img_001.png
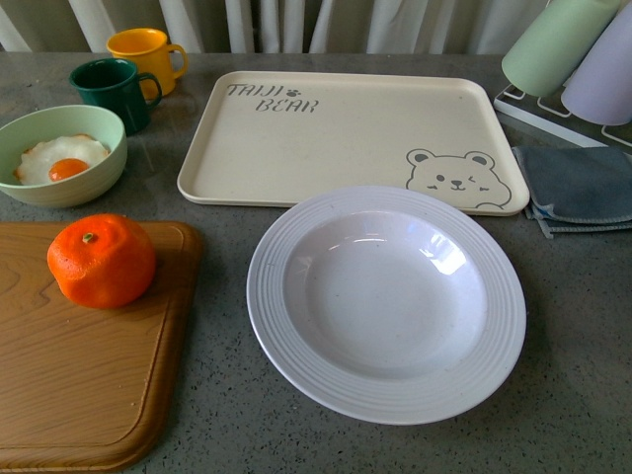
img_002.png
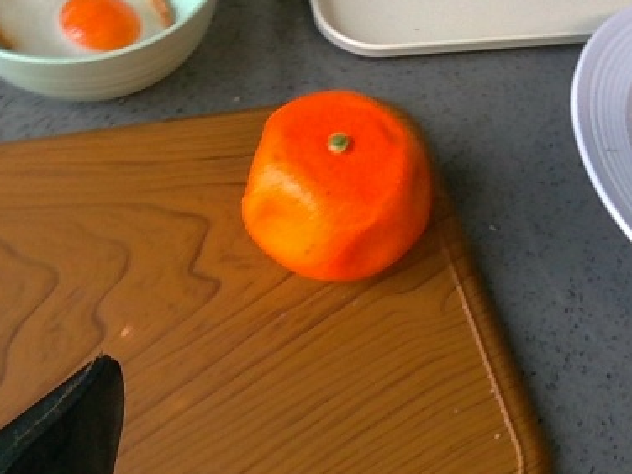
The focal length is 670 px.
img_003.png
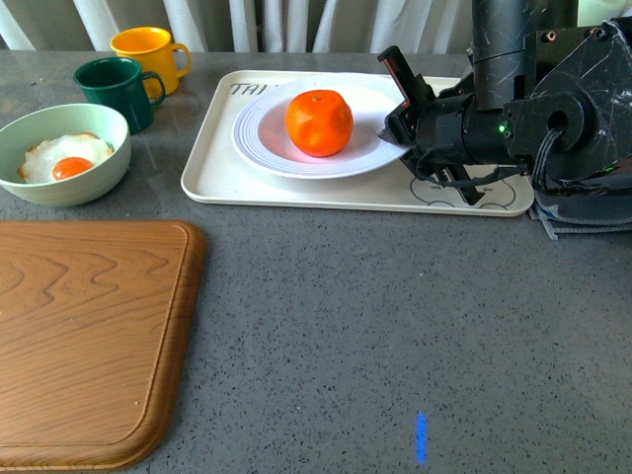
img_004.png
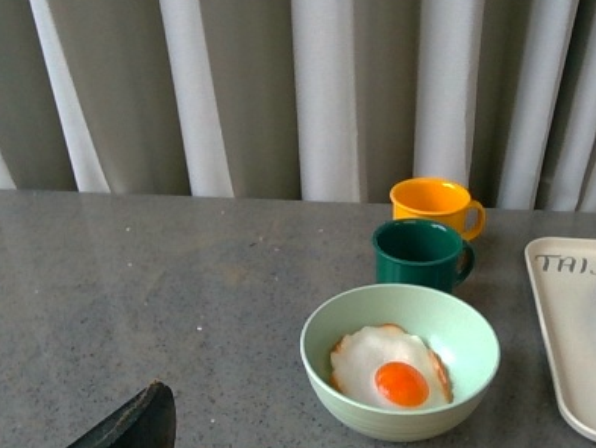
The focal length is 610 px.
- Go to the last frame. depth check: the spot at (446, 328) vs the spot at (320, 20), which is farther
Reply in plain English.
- The spot at (320, 20) is deeper.
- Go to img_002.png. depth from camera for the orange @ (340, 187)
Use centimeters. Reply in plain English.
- Estimated at 23.2cm.
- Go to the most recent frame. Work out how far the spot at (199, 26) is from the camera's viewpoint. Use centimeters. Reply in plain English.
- Estimated at 60.6cm.
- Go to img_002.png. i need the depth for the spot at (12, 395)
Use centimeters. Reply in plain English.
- The camera is 24.1cm from the spot at (12, 395).
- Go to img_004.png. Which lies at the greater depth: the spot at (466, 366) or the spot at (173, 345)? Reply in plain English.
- My answer is the spot at (173, 345).
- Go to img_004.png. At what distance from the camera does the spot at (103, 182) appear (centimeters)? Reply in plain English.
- About 71.8cm.
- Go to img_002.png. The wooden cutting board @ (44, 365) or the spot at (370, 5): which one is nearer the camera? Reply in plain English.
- The wooden cutting board @ (44, 365), it seems.
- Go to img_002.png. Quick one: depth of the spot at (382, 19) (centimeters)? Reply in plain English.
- Around 36.7cm.
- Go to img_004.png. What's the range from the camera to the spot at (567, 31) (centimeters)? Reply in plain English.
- The depth is 56.0cm.
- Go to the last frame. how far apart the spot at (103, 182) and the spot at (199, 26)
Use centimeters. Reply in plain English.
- About 22.1cm, straight-line.
